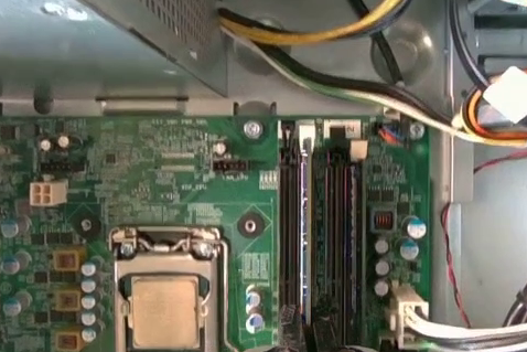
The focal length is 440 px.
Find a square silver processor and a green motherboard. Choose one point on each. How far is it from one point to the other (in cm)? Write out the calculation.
Square silver processor: at (164, 321), depth ~ 19.5 cm
Green motherboard: at (106, 249), depth ~ 19.9 cm
Difference in the image plane ~ 4.2 cm
Depth difference = 19.9 - 19.5 = 0.4 cm
Total distance = sqrt(difference in the image plane**2 + depth difference**2) = sqrt(4.2**2 + 0.4**2) = 4.2 cm
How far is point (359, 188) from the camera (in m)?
0.186
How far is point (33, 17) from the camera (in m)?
0.071
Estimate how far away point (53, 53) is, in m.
0.102
